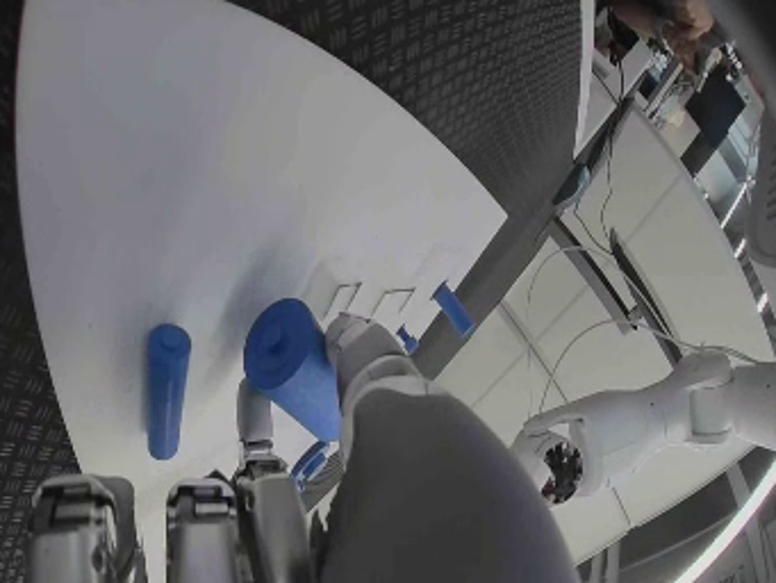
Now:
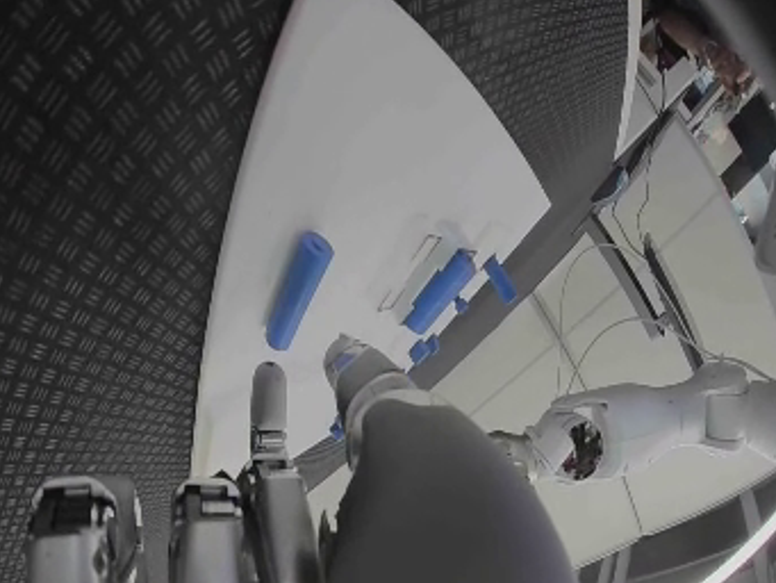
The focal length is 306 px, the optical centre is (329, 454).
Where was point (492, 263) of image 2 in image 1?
[443, 291]
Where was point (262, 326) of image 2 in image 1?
[147, 437]
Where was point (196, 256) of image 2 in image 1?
[35, 395]
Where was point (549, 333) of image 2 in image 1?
[519, 343]
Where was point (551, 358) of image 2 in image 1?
[523, 368]
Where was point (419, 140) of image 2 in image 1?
[303, 173]
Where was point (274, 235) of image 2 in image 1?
[116, 350]
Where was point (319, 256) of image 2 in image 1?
[172, 365]
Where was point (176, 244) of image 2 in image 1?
[5, 393]
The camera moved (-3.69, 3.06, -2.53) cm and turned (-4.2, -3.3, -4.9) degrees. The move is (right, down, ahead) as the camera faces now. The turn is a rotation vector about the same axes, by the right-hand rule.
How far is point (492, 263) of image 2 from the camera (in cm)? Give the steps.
In image 1: (443, 291)
Lens distortion: too large to triangulate
Depth by eye: about 26.4 cm
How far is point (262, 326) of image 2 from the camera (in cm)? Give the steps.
In image 1: (147, 437)
Lens distortion: too large to triangulate
Depth by eye: about 14.8 cm
